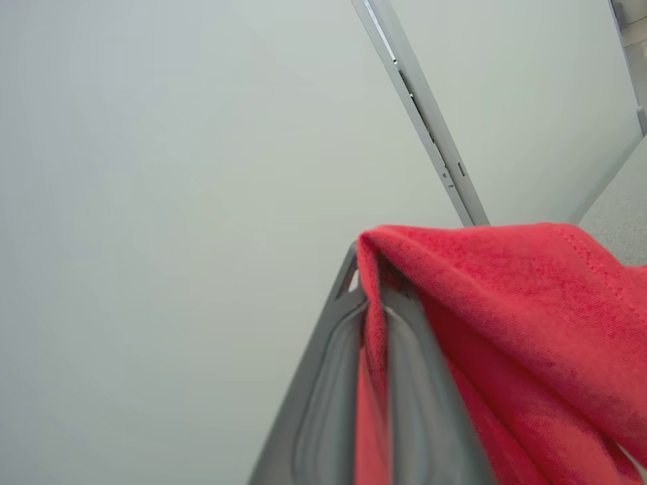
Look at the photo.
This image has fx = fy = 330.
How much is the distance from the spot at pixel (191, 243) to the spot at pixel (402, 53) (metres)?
approximately 0.547 meters

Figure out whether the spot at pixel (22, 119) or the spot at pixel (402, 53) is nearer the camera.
the spot at pixel (22, 119)

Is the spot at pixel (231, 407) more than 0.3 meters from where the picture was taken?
yes

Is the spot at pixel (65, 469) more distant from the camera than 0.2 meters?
yes

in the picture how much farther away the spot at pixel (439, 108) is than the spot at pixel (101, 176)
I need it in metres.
approximately 0.232 meters

